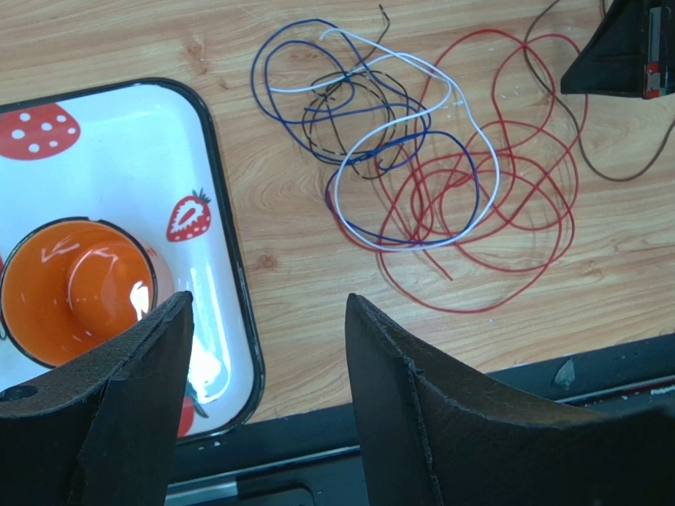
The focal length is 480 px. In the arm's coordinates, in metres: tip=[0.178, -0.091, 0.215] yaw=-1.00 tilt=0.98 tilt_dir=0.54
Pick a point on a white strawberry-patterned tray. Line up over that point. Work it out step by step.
White strawberry-patterned tray: pixel (104, 152)
Spot straight below the gripper: (260, 301)
Error right in the image ~ -0.119 m
Error up in the image ~ 0.111 m
Image right, in the arm's axes = (cos(yaw), sin(yaw)) = (cos(-1.00), sin(-1.00)) = (0.540, -0.841)
Image up, in the arm's axes = (-sin(yaw), cos(yaw)) = (0.841, 0.540)
Move = error right * image right + error up * image up = -0.119 * (0.540, -0.841) + 0.111 * (0.841, 0.540) = (0.029, 0.160) m
New position = tip + move = (0.178, -0.091) + (0.029, 0.160) = (0.207, 0.069) m
Length of the move = sqrt(0.029**2 + 0.160**2) = 0.163 m
Lined up already (within 0.02 m)? 0.163 >= 0.02, so no
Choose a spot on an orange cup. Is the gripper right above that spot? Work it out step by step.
Orange cup: pixel (84, 280)
Spot straight below the gripper: (260, 301)
Error right in the image ~ -0.128 m
Error up in the image ~ 0.014 m
Image right, in the arm's axes = (cos(yaw), sin(yaw)) = (cos(-1.00), sin(-1.00)) = (0.540, -0.841)
Image up, in the arm's axes = (-sin(yaw), cos(yaw)) = (0.841, 0.540)
Move = error right * image right + error up * image up = -0.128 * (0.540, -0.841) + 0.014 * (0.841, 0.540) = (-0.057, 0.115) m
New position = tip + move = (0.178, -0.091) + (-0.057, 0.115) = (0.121, 0.024) m
Length of the move = sqrt((-0.057)**2 + 0.115**2) = 0.128 m
Lined up (within 0.02 m)? 0.128 >= 0.02, so no
